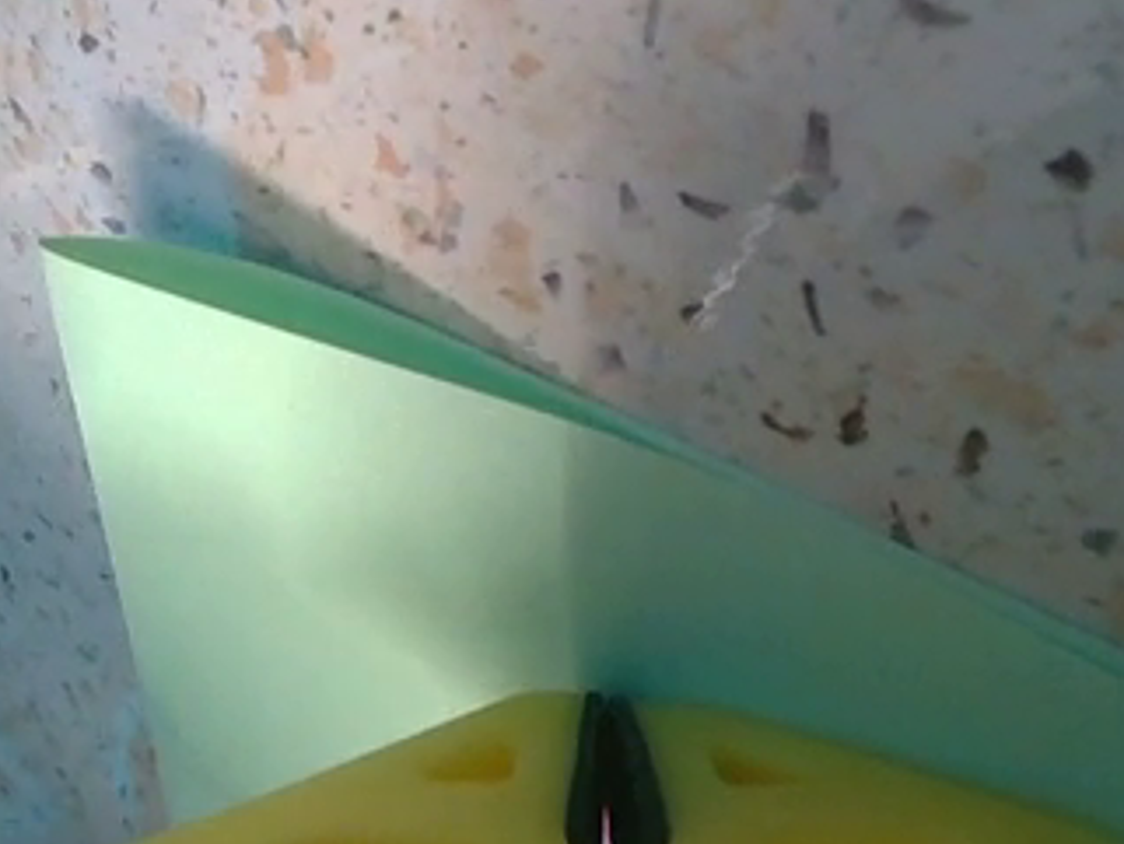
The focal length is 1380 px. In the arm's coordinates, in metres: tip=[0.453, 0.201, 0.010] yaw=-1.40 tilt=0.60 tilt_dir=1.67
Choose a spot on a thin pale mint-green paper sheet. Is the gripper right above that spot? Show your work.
Thin pale mint-green paper sheet: pixel (376, 530)
Going straight down, the gripper lands at: (622, 751)
Gap right in the image ≈ -0.021 m
Gap up in the image ≈ 0.010 m
Image right, in the arm's axes = (cos(yaw), sin(yaw)) = (cos(-1.40), sin(-1.40)) = (0.170, -0.985)
Image up, in the arm's axes = (-sin(yaw), cos(yaw)) = (0.985, 0.170)
Move = gap right × image right + gap up × image up = -0.021 × (0.170, -0.985) + 0.010 × (0.985, 0.170) = (0.006, 0.022) m
New position = tip + move = (0.453, 0.201) + (0.006, 0.022) = (0.459, 0.223) m
Length of the move = √(0.006² + 0.022²) = 0.023 m
Lined up (within 0.02 m)? 0.023 ≥ 0.02, so no
